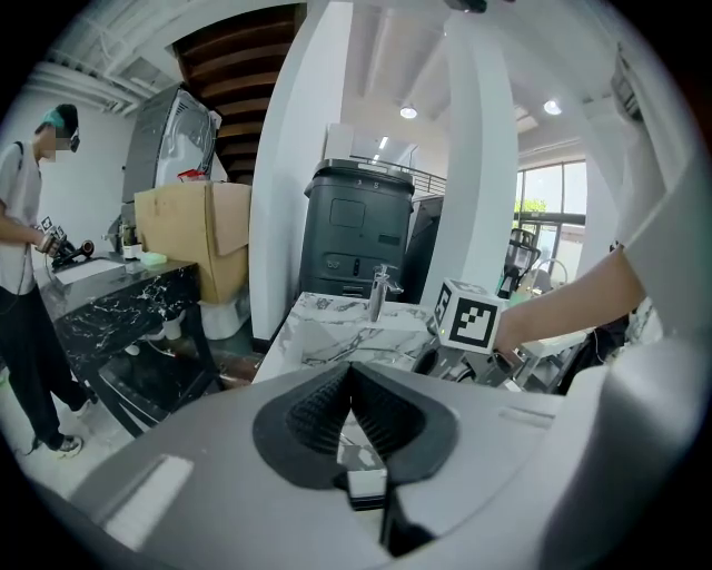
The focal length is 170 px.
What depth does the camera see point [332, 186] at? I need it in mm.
715 mm
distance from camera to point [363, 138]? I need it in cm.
419.9 cm
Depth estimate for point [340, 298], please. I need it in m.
0.528 m
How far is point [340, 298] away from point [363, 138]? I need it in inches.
229.2 in
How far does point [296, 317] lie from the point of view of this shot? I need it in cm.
37.3 cm
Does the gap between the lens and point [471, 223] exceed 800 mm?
nope
